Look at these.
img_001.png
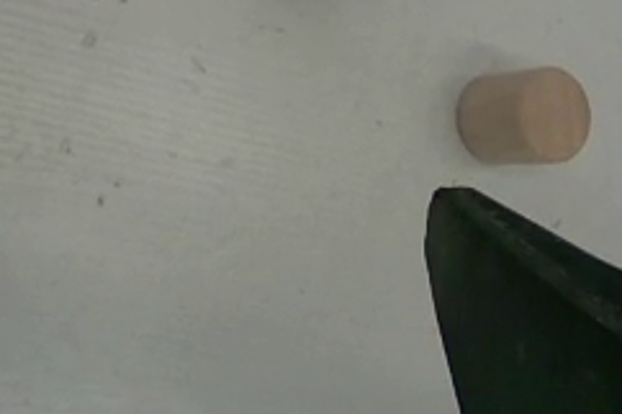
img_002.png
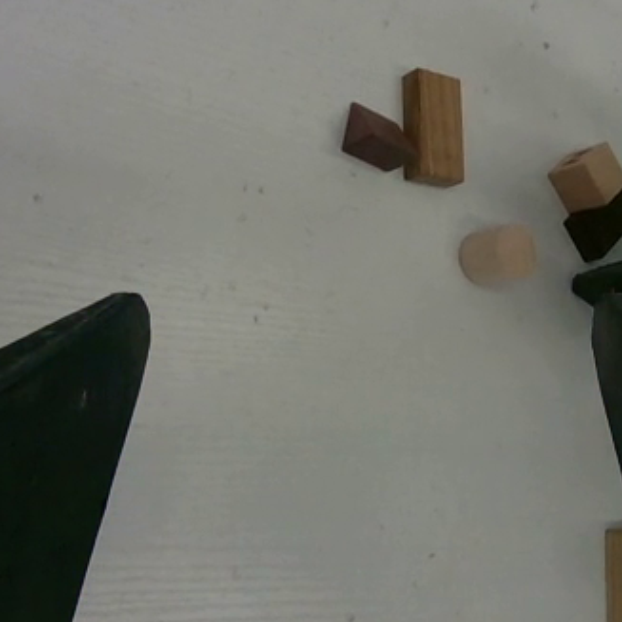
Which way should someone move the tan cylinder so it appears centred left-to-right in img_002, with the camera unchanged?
Left

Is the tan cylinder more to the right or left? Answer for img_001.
Right

